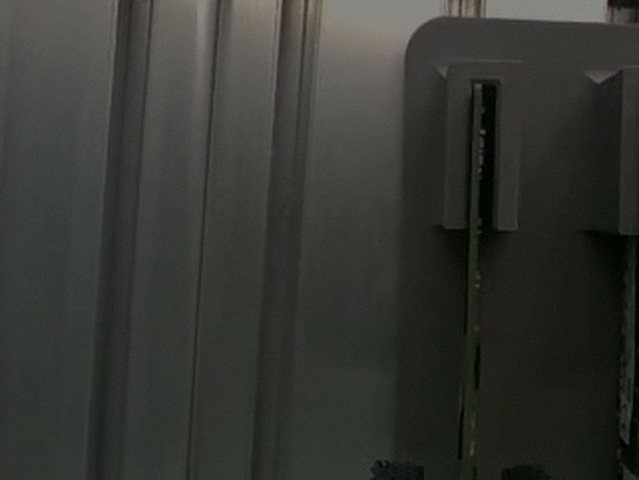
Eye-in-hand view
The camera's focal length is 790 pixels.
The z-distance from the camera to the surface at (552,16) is 0.183 m.
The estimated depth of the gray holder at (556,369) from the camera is 0.179 m.
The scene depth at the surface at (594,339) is 0.178 m.
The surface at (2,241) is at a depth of 0.197 m.
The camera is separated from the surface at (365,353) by 0.189 m.
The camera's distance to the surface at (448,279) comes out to 0.183 m.
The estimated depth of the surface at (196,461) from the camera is 0.195 m.
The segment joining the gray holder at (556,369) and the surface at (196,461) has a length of 0.088 m.
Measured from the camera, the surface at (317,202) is 0.189 m away.
